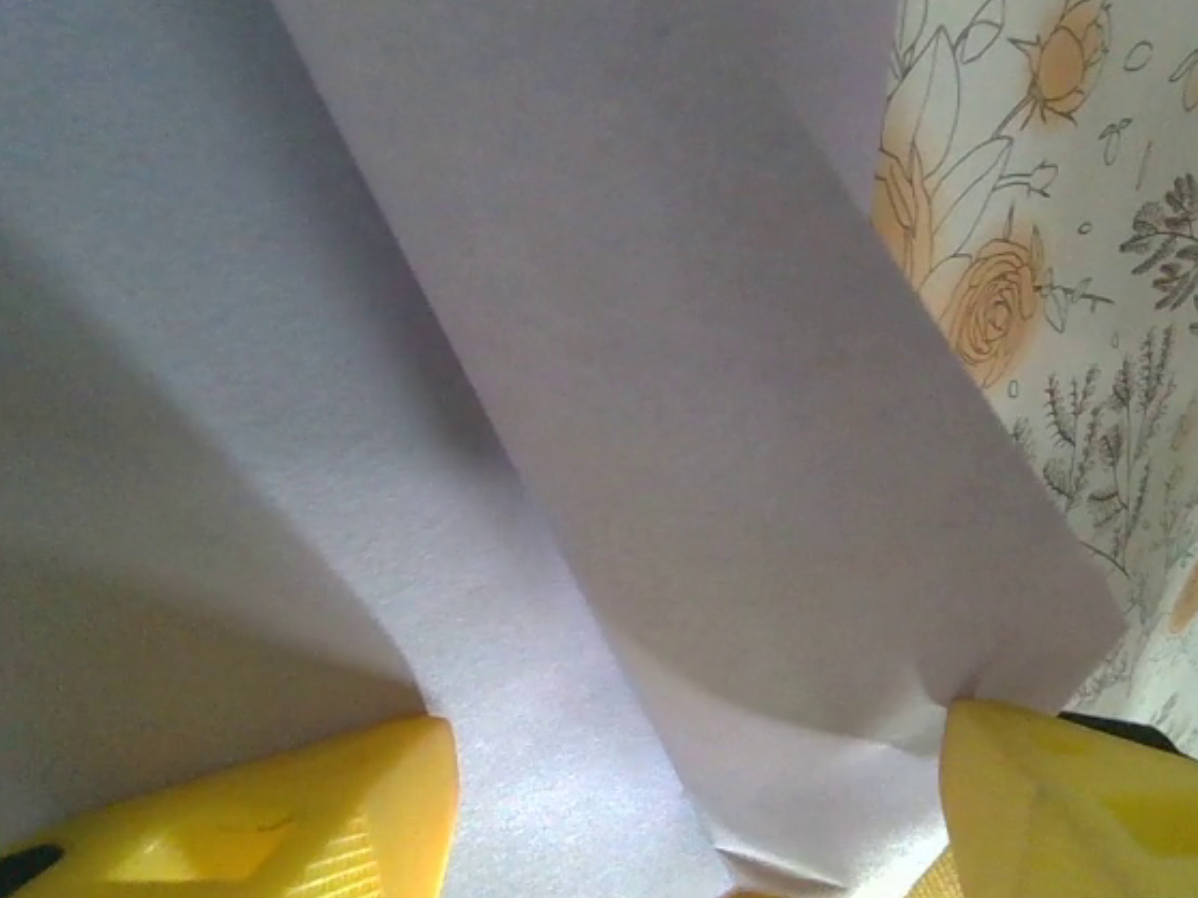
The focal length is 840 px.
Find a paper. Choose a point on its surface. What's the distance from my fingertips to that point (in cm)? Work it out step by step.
Where the fingertips would meet: at (695, 748), depth ~ 9.4 cm
Paper: at (630, 355), depth ~ 7.8 cm
Ahead = object depth - fingertip depth = 7.8 - 9.4 = -1.6 cm
Right of the fingertips ~ -0.6 cm
Down from the fingertips ~ -4.2 cm
Distance = sqrt(ahead**2 + right**2 + down**2) = sqrt((-1.6)**2 + (-0.6)**2 + (-4.2)**2) = 4.5 cm
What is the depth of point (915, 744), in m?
0.11
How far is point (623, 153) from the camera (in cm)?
7.2
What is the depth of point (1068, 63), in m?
0.12
